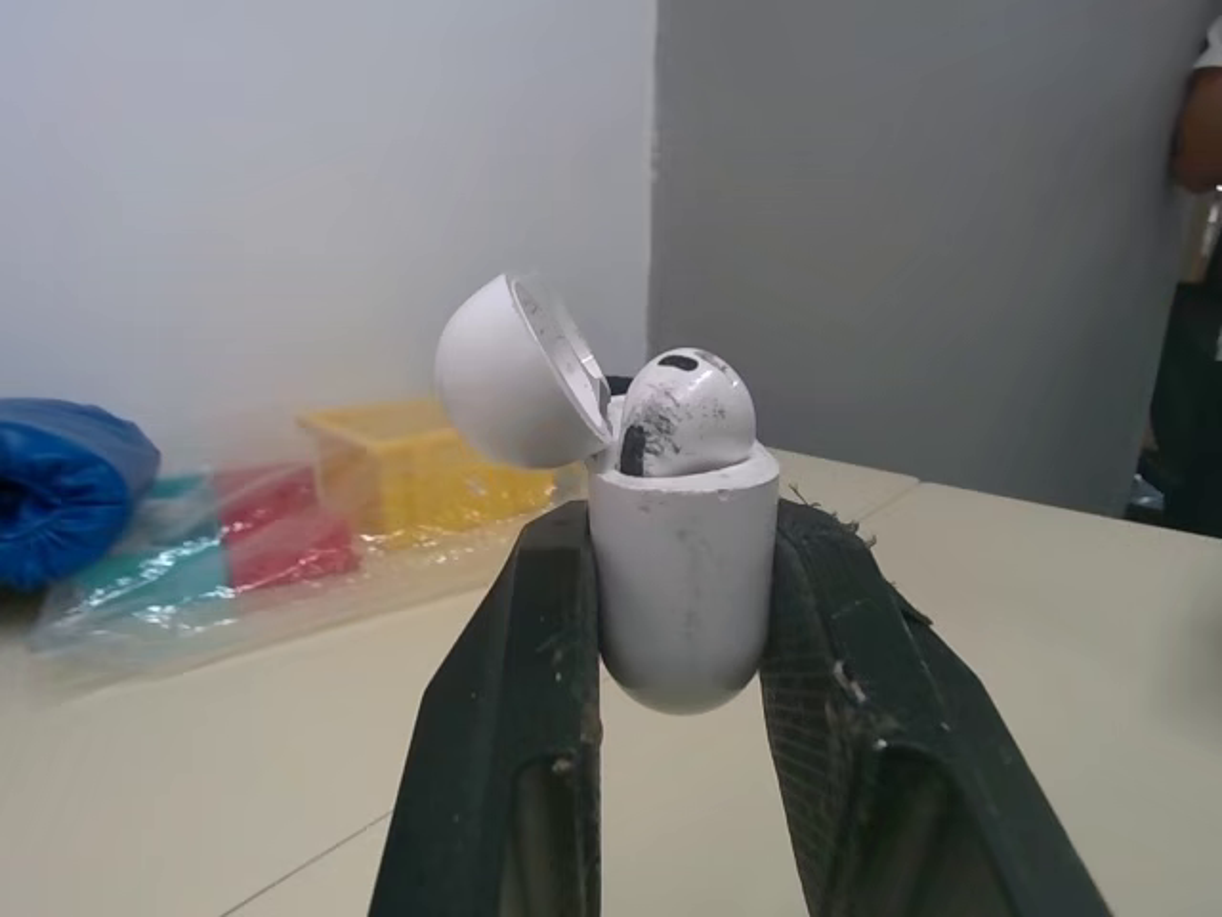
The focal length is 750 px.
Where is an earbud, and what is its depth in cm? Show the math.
Position in the image: (690, 411)
Edge pixels: (623, 412), (753, 412)
Span in the image = 753 - 623 = 130 px
True span: about 1.3 cm
Depth = focal length * true span / span in the image = 750 * 1.3 / 130 = 7.5 cm
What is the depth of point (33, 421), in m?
0.403
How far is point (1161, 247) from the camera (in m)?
0.891
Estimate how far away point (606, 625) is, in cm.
8.1
